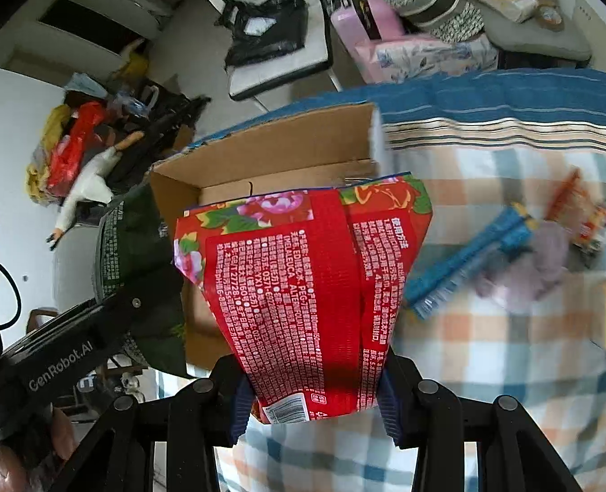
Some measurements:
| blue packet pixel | 464,257 |
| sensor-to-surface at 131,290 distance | 12.6 cm |
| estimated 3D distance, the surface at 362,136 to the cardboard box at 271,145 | 10.4 cm |
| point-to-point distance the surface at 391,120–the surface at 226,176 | 24.5 cm |
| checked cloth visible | Yes |
